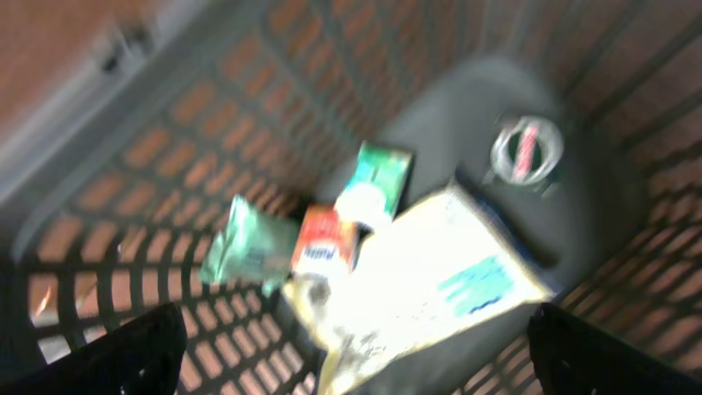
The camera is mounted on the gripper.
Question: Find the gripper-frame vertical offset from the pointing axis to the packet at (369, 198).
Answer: Down: 8.1 centimetres

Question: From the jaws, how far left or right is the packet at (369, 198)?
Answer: Right: 1.5 centimetres

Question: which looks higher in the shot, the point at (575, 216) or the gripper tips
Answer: The point at (575, 216)

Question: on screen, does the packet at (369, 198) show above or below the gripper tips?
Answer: Above

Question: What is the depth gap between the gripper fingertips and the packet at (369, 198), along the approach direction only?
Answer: 24.1 centimetres

